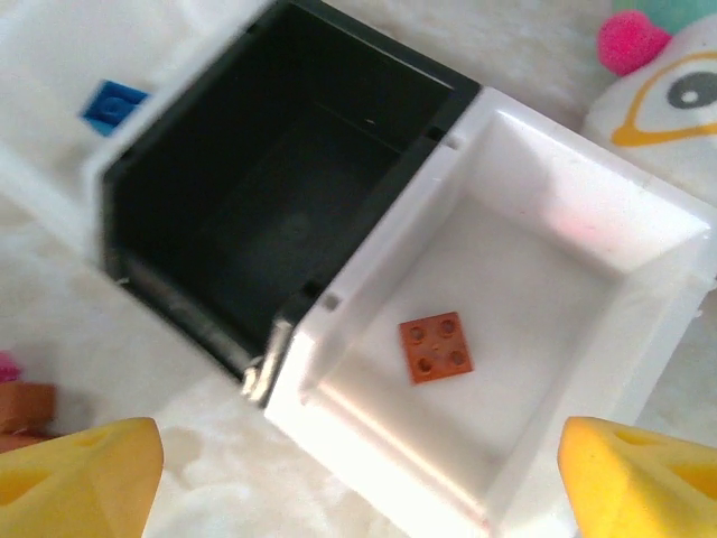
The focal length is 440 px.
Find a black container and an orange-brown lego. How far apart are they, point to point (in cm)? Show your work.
Black container: pixel (242, 201), depth ≈ 27.7 cm
Orange-brown lego: pixel (434, 341), depth ≈ 22.4 cm
Gap across the image ≈ 13.7 cm
Depth gap = 27.7 - 22.4 = 5.3 cm
Total distance = √(gap across the image² + depth gap²) = √(13.7² + 5.3²) = 14.7 cm
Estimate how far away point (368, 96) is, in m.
0.252
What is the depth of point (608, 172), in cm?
18.6
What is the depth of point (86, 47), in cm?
27.5
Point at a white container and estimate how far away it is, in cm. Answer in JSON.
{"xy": [574, 262], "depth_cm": 25.0}
